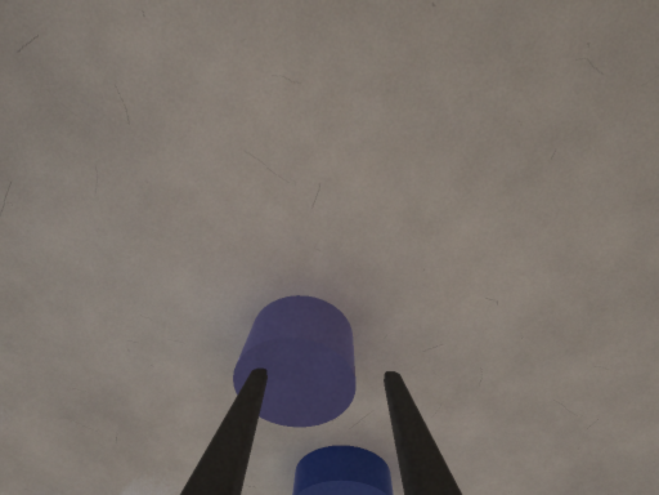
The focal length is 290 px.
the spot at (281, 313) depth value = 12.4 cm
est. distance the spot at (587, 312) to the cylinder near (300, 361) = 13.3 cm
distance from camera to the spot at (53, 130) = 10.9 cm
